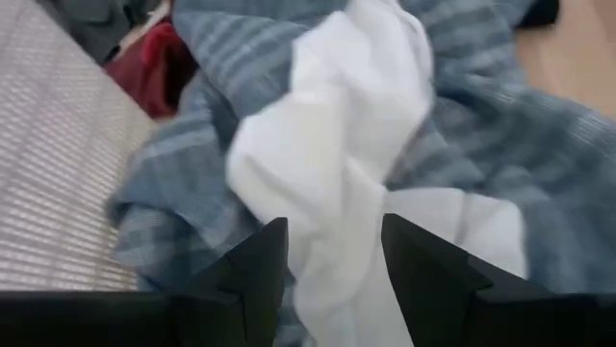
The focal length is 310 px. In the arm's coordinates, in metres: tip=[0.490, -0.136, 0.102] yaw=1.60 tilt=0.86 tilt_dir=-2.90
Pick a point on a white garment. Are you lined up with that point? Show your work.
White garment: pixel (332, 164)
Where the gripper would land if it went straight down: (347, 244)
Gap right in the picture ≈ -0.002 m
Gap up in the picture ≈ 0.030 m
Picture right, in the arm's axes = (cos(yaw), sin(yaw)) = (cos(1.60), sin(1.60)) = (-0.029, 1.000)
Picture up, in the arm's axes = (-sin(yaw), cos(yaw)) = (-1.000, -0.029)
Move = gap right · picture right + gap up · picture up = -0.002 · (-0.029, 1.000) + 0.030 · (-1.000, -0.029) = (-0.030, -0.003) m
Goal = tip + move = (0.490, -0.136) + (-0.030, -0.003) = (0.460, -0.139) m
Length of the move = √((-0.030)² + (-0.003)²) = 0.030 m
Lined up (within 0.02 m)? 0.030 ≥ 0.02, so no
